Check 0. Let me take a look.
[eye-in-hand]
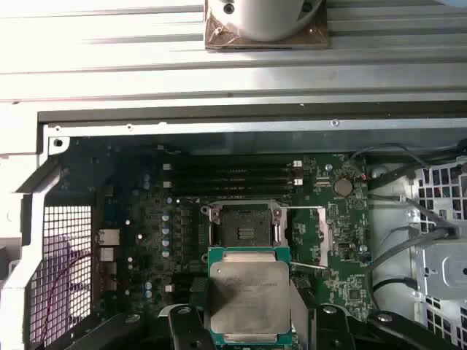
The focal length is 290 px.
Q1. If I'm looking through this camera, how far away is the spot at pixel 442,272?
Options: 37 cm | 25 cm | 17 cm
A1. 25 cm

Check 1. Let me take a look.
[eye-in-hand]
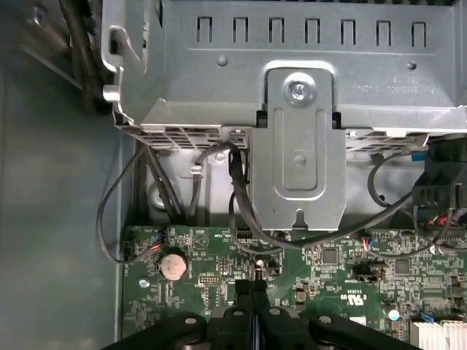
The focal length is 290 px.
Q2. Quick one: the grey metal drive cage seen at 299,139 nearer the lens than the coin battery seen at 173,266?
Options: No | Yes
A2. Yes

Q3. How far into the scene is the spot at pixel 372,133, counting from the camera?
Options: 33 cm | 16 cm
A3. 16 cm

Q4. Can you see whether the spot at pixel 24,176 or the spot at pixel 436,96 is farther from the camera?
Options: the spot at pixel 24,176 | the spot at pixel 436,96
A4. the spot at pixel 436,96

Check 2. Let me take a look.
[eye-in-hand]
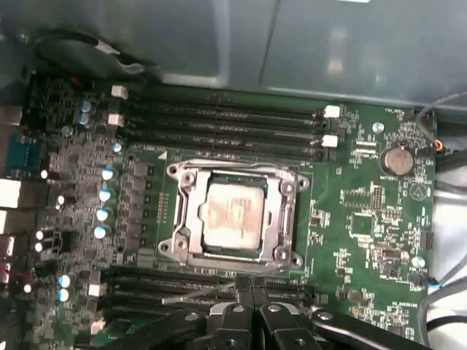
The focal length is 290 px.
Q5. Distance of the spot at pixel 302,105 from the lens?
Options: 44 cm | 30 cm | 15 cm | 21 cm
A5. 21 cm

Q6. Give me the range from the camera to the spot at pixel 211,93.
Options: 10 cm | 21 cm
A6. 21 cm

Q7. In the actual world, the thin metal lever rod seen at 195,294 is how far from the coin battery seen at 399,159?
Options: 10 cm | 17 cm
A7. 17 cm

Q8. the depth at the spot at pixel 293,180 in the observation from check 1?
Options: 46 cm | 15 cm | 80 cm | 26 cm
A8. 15 cm

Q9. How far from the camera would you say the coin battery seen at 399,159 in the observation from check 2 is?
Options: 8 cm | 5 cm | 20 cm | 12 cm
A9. 20 cm

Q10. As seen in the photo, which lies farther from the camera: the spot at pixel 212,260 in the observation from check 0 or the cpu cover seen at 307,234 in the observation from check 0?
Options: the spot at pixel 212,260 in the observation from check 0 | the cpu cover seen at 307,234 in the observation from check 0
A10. the cpu cover seen at 307,234 in the observation from check 0

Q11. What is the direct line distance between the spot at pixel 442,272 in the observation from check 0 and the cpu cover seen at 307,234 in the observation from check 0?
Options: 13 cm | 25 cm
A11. 13 cm

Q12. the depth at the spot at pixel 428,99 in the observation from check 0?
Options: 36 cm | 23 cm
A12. 36 cm

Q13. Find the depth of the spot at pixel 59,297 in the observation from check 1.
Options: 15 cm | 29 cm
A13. 15 cm

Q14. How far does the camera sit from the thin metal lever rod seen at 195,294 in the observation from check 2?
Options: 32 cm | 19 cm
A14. 19 cm

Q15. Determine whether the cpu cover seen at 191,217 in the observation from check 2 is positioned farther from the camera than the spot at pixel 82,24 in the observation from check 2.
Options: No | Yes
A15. Yes

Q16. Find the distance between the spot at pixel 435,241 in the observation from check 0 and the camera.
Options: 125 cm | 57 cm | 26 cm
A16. 26 cm

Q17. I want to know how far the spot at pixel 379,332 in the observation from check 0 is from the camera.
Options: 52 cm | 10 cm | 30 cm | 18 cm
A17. 10 cm

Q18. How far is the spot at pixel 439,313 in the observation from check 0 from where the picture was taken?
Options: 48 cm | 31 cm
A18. 31 cm

